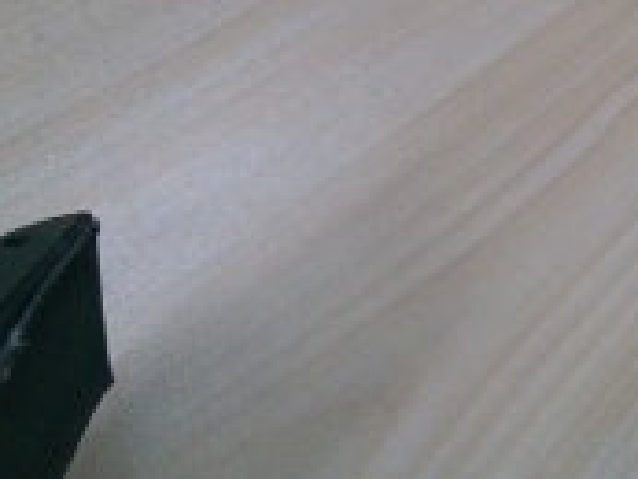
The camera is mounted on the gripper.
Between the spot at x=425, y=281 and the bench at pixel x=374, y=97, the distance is 4.0 cm.
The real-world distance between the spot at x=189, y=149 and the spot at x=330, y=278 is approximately 3.5 cm.
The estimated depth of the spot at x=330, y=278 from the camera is 14.4 cm.
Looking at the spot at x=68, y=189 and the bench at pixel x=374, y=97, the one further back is the bench at pixel x=374, y=97.
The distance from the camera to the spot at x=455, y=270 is 15.1 cm.
